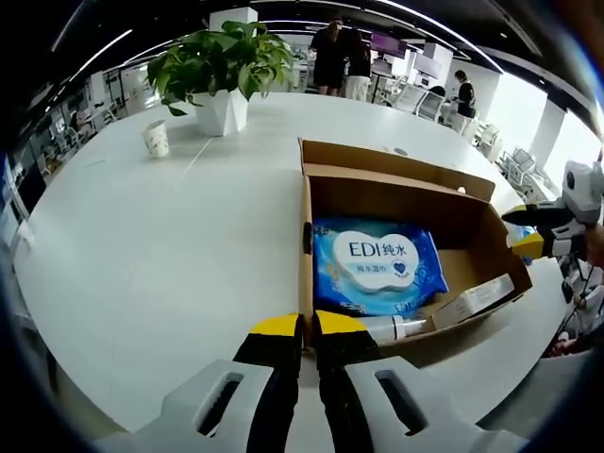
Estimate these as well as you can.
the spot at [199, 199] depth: 0.286 m
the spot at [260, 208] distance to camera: 0.284 m
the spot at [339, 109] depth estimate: 0.689 m
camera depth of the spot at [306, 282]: 0.123 m
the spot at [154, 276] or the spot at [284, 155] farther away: The spot at [284, 155]
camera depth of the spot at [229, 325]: 0.172 m
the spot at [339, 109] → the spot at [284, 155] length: 0.467 m
